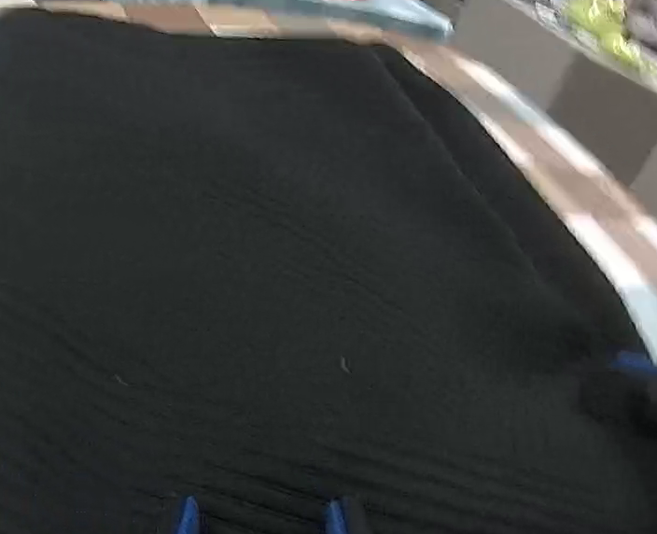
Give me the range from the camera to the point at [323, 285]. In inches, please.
8.8 inches
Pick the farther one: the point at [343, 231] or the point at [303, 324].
The point at [343, 231]
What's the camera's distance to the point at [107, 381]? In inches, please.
6.4 inches
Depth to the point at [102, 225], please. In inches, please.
8.5 inches
